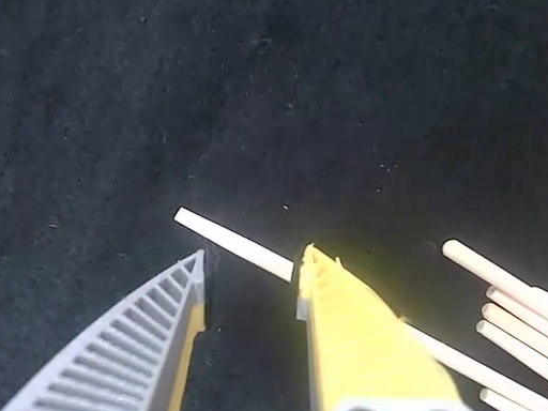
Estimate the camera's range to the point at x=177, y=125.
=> About 14.8cm.
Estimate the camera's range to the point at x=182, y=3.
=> About 14.8cm.
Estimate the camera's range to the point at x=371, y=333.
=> About 10.2cm.
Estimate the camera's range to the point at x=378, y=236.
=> About 15.4cm.
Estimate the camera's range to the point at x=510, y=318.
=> About 15.6cm.
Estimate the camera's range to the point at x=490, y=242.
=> About 15.6cm.
